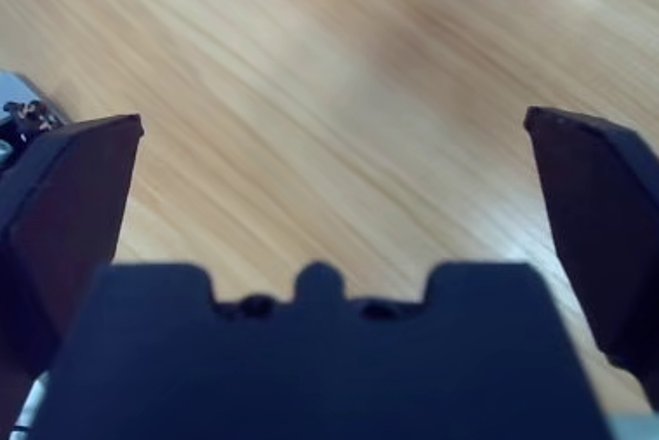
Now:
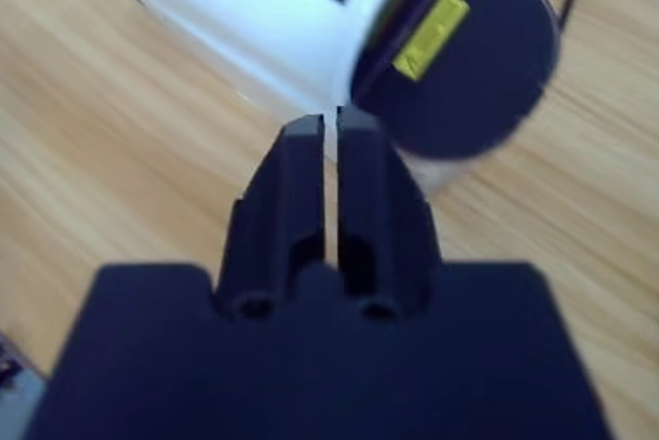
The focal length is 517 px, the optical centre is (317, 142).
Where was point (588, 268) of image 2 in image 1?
out of view
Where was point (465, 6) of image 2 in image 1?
out of view
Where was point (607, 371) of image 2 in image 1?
out of view
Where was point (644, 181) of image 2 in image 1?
out of view
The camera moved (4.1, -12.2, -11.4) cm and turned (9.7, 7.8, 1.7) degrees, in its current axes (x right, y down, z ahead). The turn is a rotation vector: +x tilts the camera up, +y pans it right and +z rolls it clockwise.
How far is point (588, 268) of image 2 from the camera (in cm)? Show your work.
In image 1: out of view, so can't triangulate
Depth ≈ 36.6 cm
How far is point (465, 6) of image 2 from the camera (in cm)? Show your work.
In image 1: out of view, so can't triangulate
Depth ≈ 24.5 cm
